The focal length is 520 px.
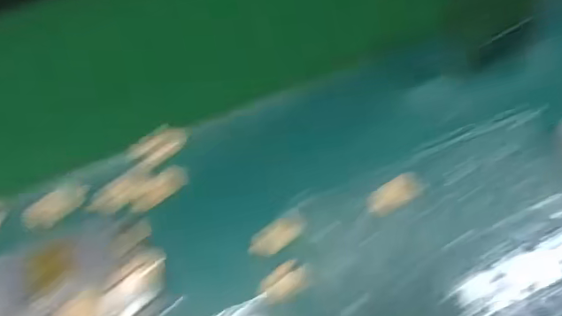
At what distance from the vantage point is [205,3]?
57.0 centimetres

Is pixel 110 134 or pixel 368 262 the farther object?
pixel 110 134

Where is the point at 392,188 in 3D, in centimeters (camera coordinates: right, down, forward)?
(7.0, 1.9, 31.5)

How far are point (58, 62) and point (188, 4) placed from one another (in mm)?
136

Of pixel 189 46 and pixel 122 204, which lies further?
pixel 189 46

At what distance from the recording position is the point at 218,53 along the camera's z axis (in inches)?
22.78

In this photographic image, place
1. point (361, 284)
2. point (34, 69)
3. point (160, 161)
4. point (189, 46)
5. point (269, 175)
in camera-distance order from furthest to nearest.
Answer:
point (189, 46), point (34, 69), point (269, 175), point (160, 161), point (361, 284)

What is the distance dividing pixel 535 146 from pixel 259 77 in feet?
1.117

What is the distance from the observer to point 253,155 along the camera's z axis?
379 mm

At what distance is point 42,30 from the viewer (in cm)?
48.8

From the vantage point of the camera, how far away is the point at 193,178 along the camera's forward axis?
0.354m

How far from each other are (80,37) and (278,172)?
0.231m

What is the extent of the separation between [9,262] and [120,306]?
0.067 meters

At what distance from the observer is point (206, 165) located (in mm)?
360

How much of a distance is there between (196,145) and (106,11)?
22.2 cm

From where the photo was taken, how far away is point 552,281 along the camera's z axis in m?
0.301

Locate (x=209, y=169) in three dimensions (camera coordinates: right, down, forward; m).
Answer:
(-0.044, 0.009, 0.361)

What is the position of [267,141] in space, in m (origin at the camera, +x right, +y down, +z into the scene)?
(-0.007, -0.011, 0.384)

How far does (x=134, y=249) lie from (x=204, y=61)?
0.289m

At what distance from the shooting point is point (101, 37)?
1.686ft

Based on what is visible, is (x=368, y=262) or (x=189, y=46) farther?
(x=189, y=46)

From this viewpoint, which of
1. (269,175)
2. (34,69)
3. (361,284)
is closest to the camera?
(361,284)

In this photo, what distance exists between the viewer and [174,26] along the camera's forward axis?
0.554m
